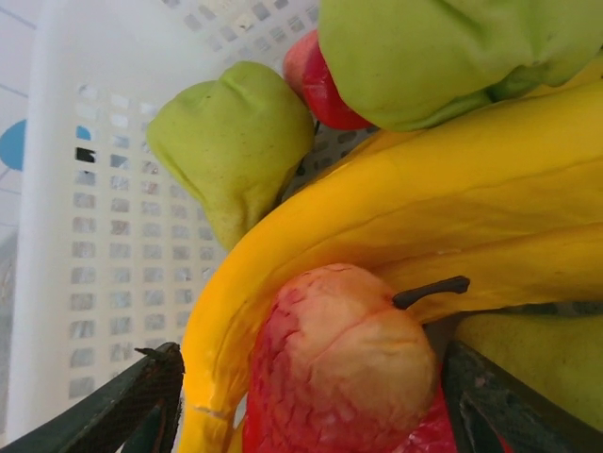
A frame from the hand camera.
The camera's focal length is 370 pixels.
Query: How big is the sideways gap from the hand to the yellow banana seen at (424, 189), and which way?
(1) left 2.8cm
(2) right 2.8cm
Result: 2
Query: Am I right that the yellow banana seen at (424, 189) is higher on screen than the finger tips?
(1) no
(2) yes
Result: 2
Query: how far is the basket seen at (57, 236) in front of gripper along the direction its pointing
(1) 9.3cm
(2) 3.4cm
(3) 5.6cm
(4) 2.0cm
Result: 3
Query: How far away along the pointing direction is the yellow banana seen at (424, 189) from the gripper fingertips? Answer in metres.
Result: 0.019m
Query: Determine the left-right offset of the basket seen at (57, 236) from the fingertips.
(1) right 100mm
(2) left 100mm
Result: 2
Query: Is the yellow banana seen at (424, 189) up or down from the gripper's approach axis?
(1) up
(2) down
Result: 1
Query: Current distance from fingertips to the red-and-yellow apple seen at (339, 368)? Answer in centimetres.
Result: 1.4cm
